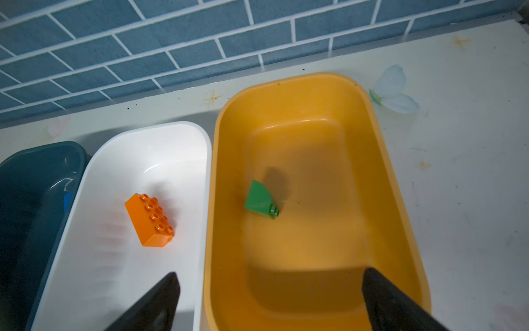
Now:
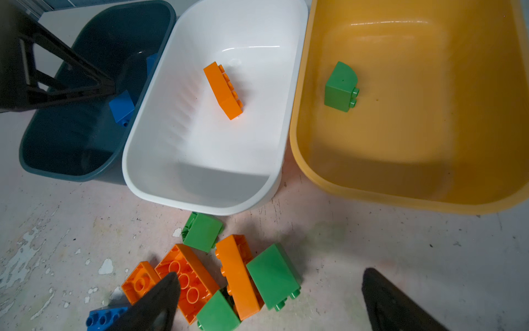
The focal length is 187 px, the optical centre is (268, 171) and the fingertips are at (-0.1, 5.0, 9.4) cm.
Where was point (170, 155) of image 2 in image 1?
[98, 309]
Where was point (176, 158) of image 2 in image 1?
[106, 307]
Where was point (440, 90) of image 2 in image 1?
[349, 183]
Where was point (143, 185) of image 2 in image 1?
out of view
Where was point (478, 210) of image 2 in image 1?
out of view
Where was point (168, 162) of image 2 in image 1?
[97, 316]
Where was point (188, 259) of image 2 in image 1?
out of view
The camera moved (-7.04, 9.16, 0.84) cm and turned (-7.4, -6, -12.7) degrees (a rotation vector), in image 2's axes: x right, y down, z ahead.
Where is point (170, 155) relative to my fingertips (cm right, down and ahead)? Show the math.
Same point in image 1: (98, 309)
Lens distortion: small, but non-square pixels can throw off triangulation
Depth by eye ~ 23.2 cm
Right of the camera ~ -12.3 cm
Down from the camera ~ -1.8 cm
From the fingertips = (right, down, depth) - fingertips = (-12.3, -1.8, 23.2) - (-0.1, 5.0, 9.4) = (-12.2, -6.8, 13.8) cm
Would the fingertips close on that exact spot? no
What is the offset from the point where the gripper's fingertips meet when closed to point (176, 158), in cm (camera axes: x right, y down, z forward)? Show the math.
Same point in image 1: (106, 307)
Lens distortion: small, but non-square pixels can throw off triangulation
Depth by eye ~ 24.0 cm
Right of the camera = (x - centre x) * depth / focal length = (176 - 268) * 24.0 / 187 = -11.8 cm
Down from the camera = (y - centre y) * depth / focal length = (158 - 171) * 24.0 / 187 = -1.7 cm
From the fingertips = (right, down, depth) - fingertips = (-11.8, -1.7, 24.0) - (-0.1, 5.0, 9.4) = (-11.7, -6.7, 14.6) cm
Would the fingertips close on that exact spot? no
